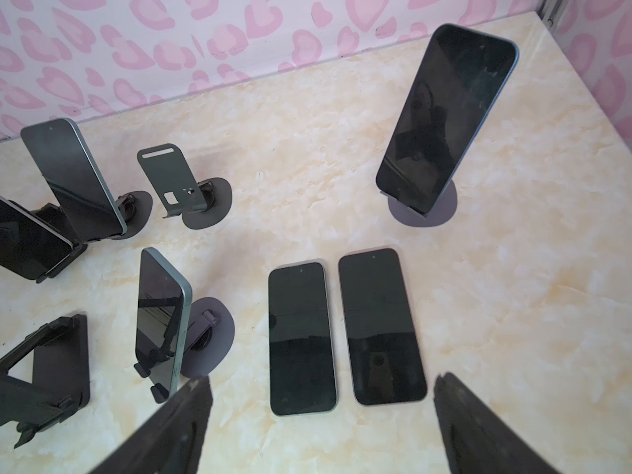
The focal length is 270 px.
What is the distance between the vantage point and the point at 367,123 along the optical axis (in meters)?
0.403

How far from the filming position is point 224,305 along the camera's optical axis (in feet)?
1.094

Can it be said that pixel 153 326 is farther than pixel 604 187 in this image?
No

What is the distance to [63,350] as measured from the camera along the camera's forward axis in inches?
13.74

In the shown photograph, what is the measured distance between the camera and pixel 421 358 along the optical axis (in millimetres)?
259

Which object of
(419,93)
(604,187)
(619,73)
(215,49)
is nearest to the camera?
(419,93)

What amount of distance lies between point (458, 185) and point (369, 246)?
0.442 ft

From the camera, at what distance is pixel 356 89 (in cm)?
43.8

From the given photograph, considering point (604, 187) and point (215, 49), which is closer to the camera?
point (604, 187)

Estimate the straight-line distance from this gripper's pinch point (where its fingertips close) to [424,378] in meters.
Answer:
0.204

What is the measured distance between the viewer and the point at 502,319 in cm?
26.4

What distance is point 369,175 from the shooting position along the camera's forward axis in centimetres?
36.6

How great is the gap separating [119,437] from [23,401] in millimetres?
101

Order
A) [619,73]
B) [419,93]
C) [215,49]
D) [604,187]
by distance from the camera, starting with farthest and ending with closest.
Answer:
1. [215,49]
2. [619,73]
3. [604,187]
4. [419,93]

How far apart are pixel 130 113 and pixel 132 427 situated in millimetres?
530

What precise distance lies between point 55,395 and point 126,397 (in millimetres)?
71

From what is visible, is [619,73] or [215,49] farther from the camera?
[215,49]

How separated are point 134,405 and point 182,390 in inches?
12.25

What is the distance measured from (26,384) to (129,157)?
1.156 ft

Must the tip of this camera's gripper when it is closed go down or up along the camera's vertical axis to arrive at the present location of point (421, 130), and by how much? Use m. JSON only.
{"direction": "up", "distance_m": 0.146}

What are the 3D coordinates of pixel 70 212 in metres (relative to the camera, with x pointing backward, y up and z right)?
(-0.367, 0.031, -0.334)

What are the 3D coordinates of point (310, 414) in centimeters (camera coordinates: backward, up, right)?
(-26.7, -16.8, -0.5)

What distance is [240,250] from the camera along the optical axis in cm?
36.2

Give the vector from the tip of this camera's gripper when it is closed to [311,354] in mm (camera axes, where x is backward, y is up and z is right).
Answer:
(-187, -67, -5)

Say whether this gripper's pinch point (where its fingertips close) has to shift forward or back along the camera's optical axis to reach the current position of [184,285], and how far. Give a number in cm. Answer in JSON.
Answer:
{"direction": "forward", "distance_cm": 13.0}

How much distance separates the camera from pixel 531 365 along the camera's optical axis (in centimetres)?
24.4

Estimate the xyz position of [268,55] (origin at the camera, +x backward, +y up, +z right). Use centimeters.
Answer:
(-50.3, 32.0, -8.9)
